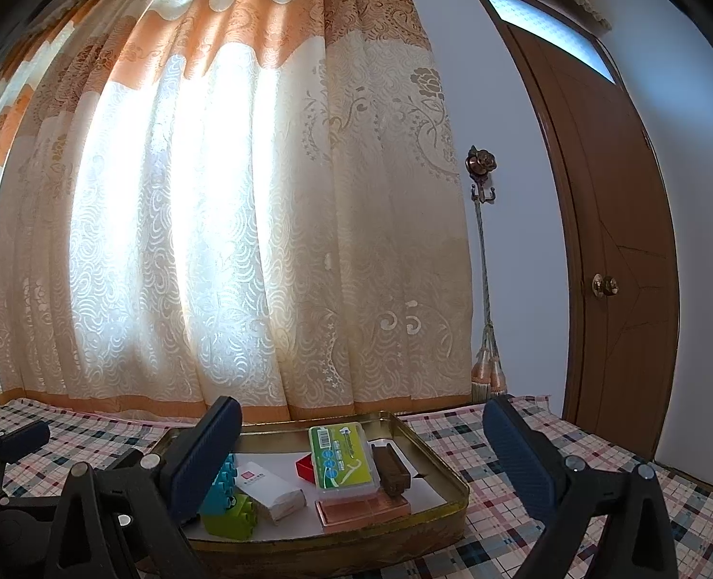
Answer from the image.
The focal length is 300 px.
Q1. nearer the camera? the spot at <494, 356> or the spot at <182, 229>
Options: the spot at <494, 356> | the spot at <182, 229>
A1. the spot at <182, 229>

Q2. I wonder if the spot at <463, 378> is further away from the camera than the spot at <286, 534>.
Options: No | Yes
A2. Yes

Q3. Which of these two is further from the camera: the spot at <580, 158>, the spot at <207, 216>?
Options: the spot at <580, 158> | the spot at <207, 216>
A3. the spot at <580, 158>

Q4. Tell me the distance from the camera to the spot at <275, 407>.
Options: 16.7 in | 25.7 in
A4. 16.7 in

